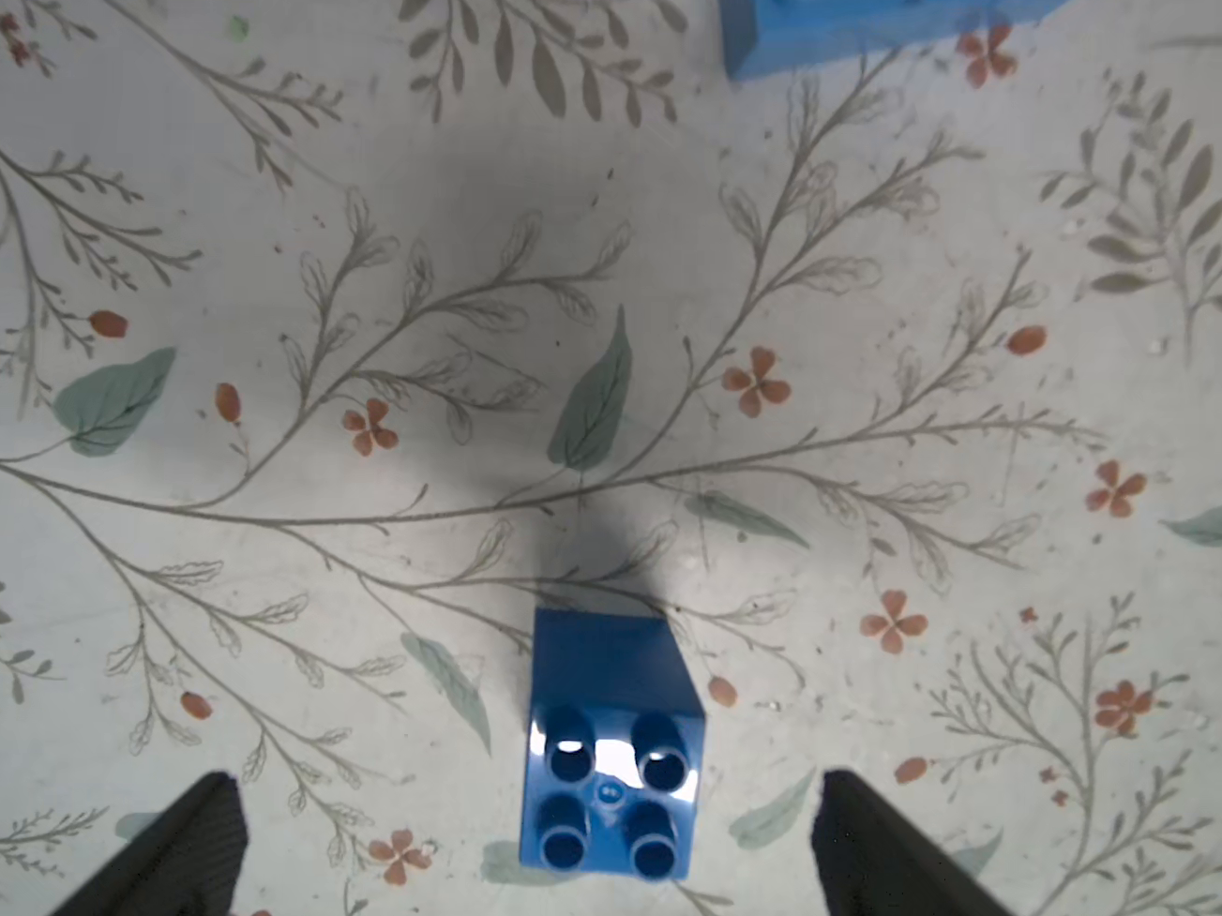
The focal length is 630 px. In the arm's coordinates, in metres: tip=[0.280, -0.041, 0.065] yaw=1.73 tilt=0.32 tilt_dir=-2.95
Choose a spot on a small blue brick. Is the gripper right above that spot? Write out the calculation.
Small blue brick: pixel (612, 750)
Spot straight below the gripper: (525, 726)
Offset right in the picture ≈ 0.015 m
Offset up in the picture ≈ -0.005 m
Picture right, in the arm's axes = (cos(yaw), sin(yaw)) = (cos(1.73), sin(1.73)) = (-0.159, 0.987)
Picture up, in the arm's axes = (-sin(yaw), cos(yaw)) = (-0.987, -0.159)
Move = offset right * picture right + offset up * picture up = 0.015 * (-0.159, 0.987) + (-0.005) * (-0.987, -0.159) = (0.003, 0.016) m
New position = tip + move = (0.280, -0.041) + (0.003, 0.016) = (0.283, -0.025) m
Distance to move = sqrt(0.003^2 + 0.016^2) = 0.016 m
Lined up (within 0.02 m)? 0.016 < 0.02, so yes
